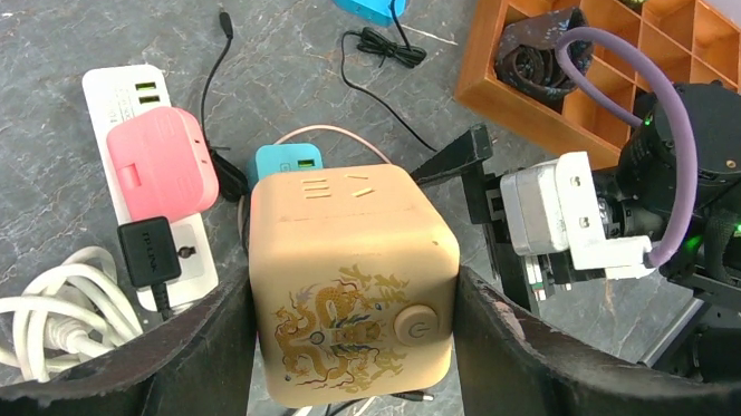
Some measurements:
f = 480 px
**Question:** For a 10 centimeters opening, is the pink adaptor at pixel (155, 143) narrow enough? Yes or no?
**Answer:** Yes

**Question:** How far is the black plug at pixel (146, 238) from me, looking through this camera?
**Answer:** 25.3 centimeters

